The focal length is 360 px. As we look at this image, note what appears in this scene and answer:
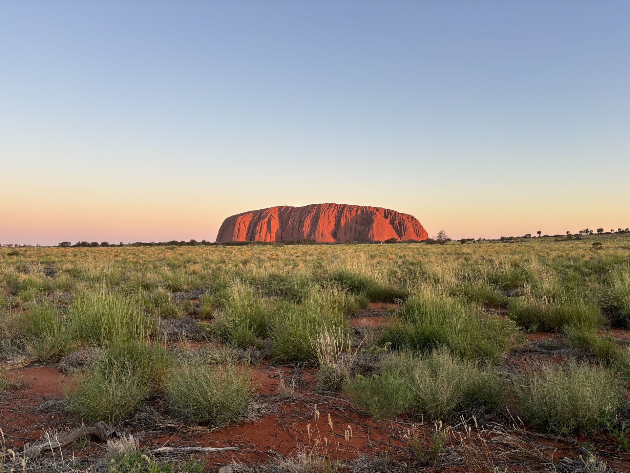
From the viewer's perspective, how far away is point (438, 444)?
2.28 m

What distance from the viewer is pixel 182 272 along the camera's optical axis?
13.9m

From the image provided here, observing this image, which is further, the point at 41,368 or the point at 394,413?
the point at 41,368

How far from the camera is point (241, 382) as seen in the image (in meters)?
3.10

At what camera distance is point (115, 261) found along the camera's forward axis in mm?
20359

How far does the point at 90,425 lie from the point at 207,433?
89 cm

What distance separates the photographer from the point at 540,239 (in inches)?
2144

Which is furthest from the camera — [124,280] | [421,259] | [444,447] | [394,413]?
[421,259]

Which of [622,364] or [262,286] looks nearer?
[622,364]

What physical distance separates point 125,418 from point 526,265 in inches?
512

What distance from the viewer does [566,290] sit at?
8320mm

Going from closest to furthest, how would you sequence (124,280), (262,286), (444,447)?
(444,447), (262,286), (124,280)

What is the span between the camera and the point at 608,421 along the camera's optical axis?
2.70 metres

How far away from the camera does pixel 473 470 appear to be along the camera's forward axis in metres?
2.18

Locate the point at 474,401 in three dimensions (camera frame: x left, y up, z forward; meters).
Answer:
(-1.35, -1.40, 3.06)

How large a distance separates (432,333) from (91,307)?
510 cm

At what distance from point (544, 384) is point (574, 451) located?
549mm

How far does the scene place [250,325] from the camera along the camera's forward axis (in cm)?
579

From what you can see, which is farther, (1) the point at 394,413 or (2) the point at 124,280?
(2) the point at 124,280

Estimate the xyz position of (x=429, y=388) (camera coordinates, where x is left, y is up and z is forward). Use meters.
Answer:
(-0.93, -1.24, 2.93)

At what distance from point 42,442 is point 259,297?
5.27 m

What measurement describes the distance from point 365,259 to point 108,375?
14.9 metres

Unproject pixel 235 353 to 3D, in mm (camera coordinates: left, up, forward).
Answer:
(1019, -1498, 4613)
